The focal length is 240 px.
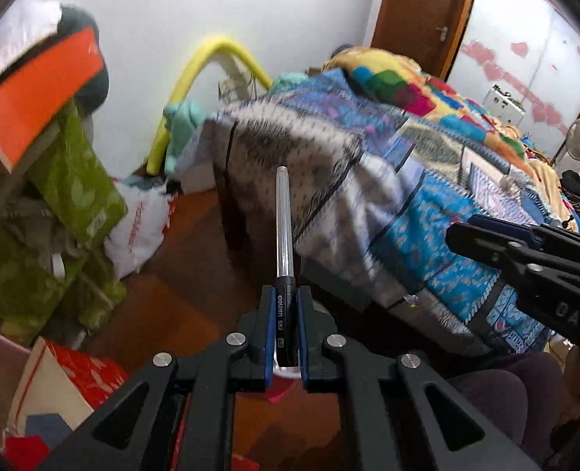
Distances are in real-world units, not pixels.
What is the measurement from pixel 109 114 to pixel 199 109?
337 millimetres

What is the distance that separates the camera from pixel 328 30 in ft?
4.523

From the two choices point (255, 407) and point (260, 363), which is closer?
point (260, 363)

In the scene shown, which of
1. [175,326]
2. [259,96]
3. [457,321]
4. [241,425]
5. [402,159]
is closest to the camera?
[457,321]

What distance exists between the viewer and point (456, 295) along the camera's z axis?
327 millimetres

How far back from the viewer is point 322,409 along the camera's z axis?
51.3cm

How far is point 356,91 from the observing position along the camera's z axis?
0.709 m

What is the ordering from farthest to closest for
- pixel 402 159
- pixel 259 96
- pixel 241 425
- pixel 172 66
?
pixel 259 96 > pixel 172 66 > pixel 241 425 > pixel 402 159

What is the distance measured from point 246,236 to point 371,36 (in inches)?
111.18

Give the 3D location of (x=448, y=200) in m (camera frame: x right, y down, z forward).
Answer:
(0.269, -0.058, 0.342)

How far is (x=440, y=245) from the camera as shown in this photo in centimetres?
32.6

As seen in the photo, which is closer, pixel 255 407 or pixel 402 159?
pixel 402 159

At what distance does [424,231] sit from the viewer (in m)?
0.328

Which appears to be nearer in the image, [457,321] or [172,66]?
[457,321]

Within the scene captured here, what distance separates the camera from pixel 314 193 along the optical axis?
350 millimetres

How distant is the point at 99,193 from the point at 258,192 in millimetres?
306

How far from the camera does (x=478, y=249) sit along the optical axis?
0.097m

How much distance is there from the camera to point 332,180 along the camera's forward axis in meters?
0.327

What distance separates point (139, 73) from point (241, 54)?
498mm

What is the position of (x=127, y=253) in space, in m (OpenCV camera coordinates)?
(-0.499, 0.056, 0.616)

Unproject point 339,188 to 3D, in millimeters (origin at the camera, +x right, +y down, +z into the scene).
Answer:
(70, -66, 327)

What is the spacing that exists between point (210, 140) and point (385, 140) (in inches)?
13.01

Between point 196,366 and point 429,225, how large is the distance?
0.366m
